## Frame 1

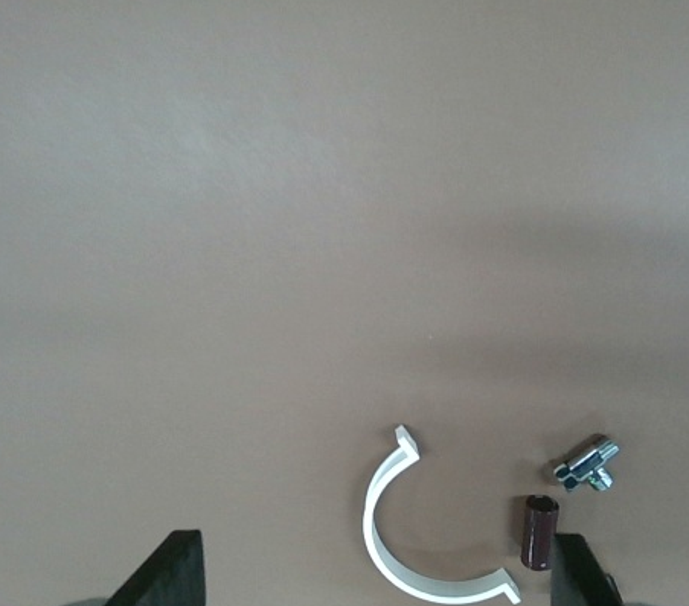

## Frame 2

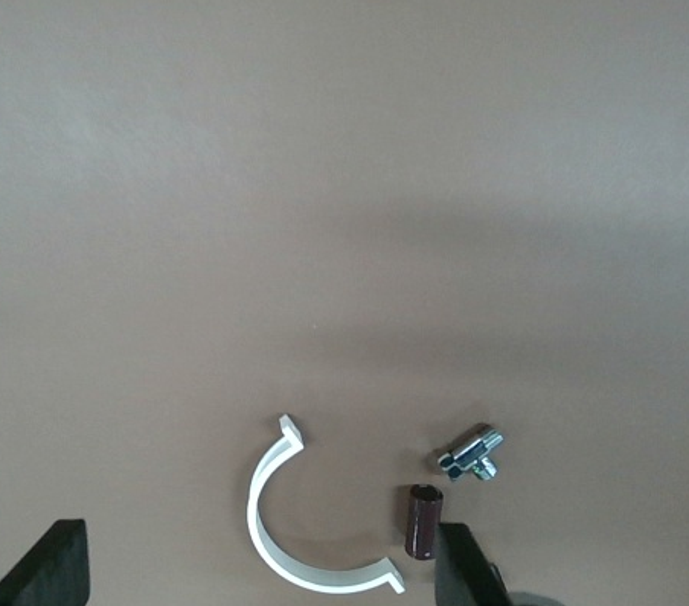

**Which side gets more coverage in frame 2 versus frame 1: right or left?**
right

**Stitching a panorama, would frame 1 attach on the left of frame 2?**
yes

